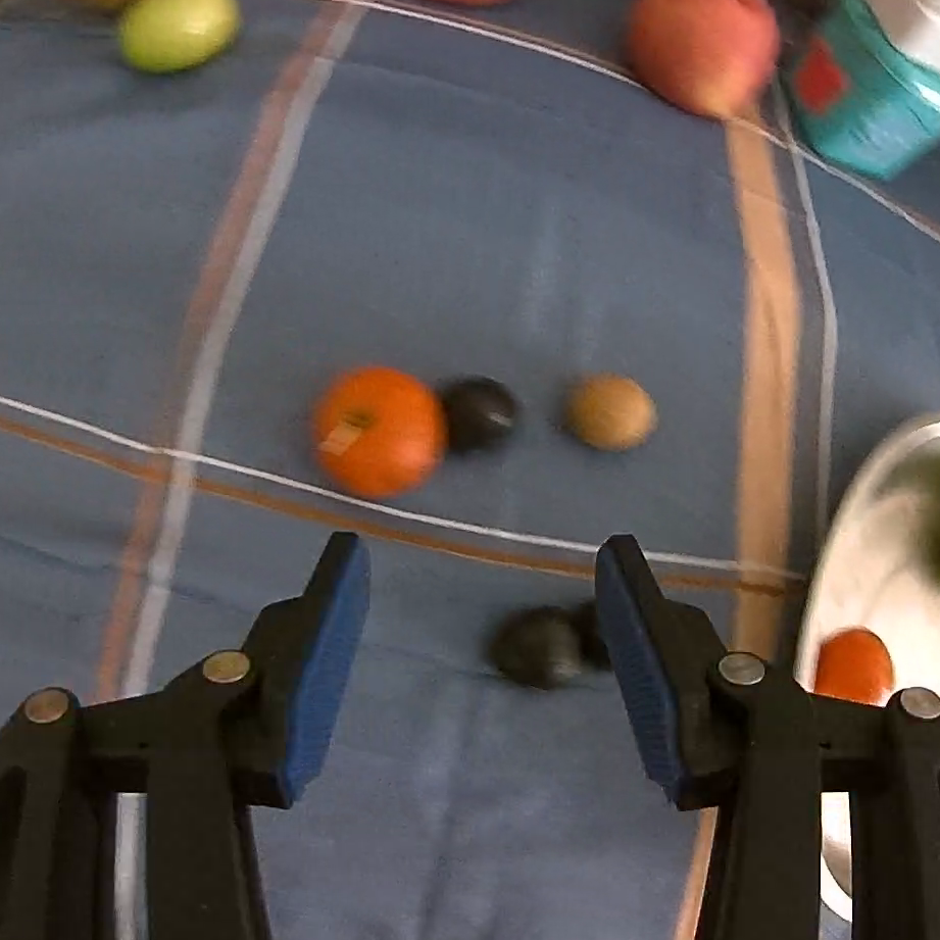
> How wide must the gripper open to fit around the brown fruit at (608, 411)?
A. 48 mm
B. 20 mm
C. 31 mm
C
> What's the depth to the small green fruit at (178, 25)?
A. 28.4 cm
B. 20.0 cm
B
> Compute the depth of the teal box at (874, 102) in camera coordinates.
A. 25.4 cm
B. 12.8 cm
A
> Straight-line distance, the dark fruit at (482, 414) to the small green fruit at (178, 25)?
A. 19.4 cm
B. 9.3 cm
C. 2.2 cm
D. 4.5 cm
A
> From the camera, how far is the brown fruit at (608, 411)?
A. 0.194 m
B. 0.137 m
A
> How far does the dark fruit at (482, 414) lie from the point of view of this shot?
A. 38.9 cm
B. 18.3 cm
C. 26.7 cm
B
